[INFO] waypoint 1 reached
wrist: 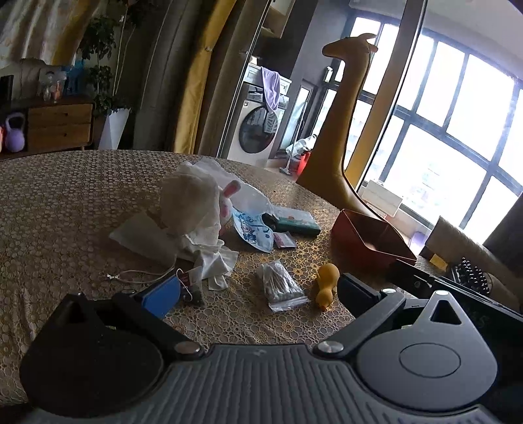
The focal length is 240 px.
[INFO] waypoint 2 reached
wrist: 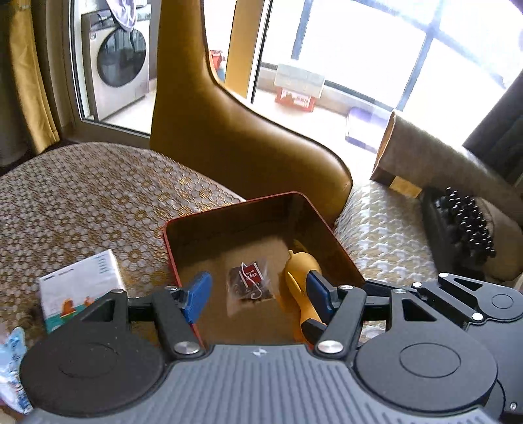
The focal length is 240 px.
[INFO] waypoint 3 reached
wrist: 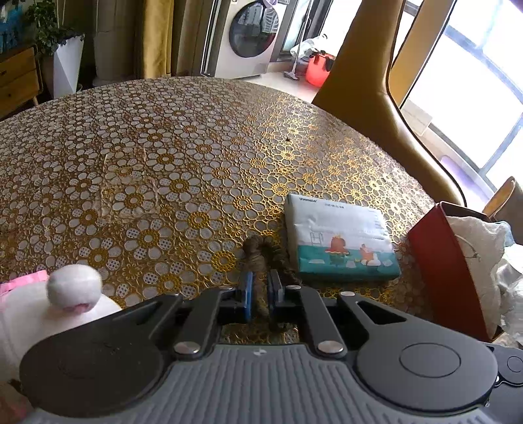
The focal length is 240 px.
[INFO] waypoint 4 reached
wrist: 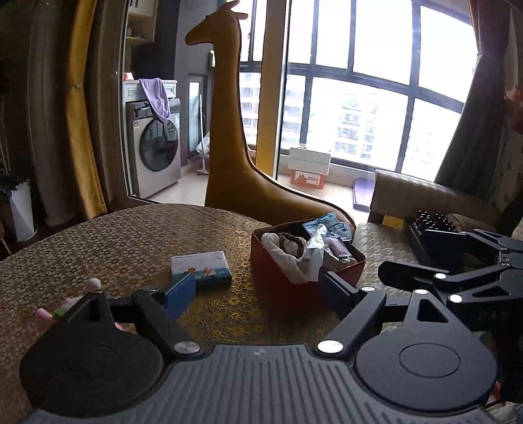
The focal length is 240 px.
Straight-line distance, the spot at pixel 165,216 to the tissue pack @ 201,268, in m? 0.28 meters
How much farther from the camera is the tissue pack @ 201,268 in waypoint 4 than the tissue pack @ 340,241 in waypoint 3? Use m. 0.25 meters
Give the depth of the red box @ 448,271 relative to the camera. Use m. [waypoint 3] 0.21 meters
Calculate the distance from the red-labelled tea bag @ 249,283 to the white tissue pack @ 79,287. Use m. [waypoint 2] 0.20 meters
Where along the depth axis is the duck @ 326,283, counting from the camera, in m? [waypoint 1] 0.40 meters
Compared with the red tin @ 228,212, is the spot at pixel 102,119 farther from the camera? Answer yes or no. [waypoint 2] yes
